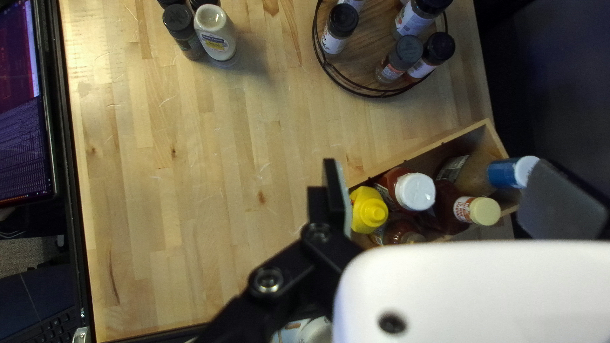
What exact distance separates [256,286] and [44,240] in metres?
1.759

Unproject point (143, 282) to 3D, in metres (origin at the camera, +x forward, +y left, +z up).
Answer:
(0.569, 0.264, -0.199)

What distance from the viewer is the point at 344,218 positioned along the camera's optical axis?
0.122m

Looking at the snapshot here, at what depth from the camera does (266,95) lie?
0.607 meters

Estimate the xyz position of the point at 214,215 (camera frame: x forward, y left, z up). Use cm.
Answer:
(58.6, 14.7, -8.7)

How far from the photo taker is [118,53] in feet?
1.932

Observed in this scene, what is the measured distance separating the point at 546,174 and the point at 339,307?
0.115 metres

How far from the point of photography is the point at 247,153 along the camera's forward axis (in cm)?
59.8

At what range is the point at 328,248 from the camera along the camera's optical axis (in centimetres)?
10.7

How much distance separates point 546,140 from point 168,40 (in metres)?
0.800

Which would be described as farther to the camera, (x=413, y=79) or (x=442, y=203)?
(x=413, y=79)

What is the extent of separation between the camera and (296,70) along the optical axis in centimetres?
61.4

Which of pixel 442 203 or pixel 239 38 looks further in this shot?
pixel 239 38

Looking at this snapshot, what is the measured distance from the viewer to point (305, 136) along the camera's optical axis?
1.996ft

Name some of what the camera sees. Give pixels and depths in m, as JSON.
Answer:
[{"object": "yellow bottle", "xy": [367, 214], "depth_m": 0.458}]

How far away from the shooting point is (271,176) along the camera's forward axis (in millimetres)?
599

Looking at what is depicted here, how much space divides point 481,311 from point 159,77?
624mm

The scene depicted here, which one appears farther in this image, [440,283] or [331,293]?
[331,293]
